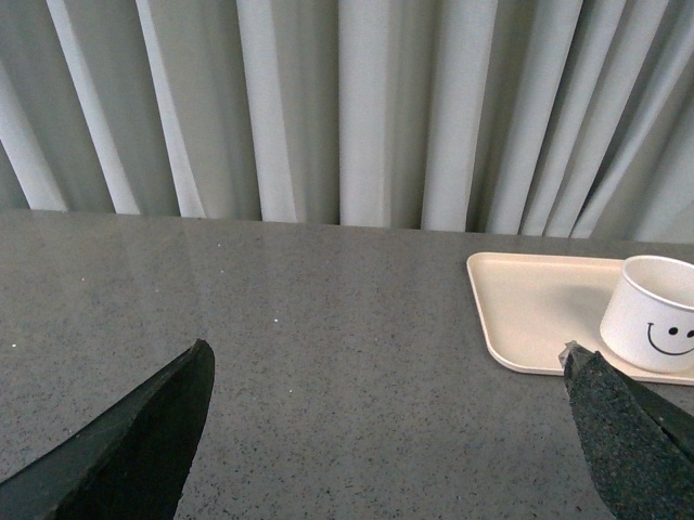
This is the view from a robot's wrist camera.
How do point (656, 317) and point (125, 249) compare, which is closer to the camera? -> point (656, 317)
Looking at this photo, what's the depth of point (202, 156)? [mm] -> ~654 mm
Which of these is closer to the viewer: point (394, 326) or point (572, 245)? -> point (394, 326)
How much farther from the viewer is point (356, 127) than point (338, 348)? [mm] -> ~156 mm
Based on this photo, what's the distance between point (356, 127) and point (125, 249)? [mm] -> ~384 mm
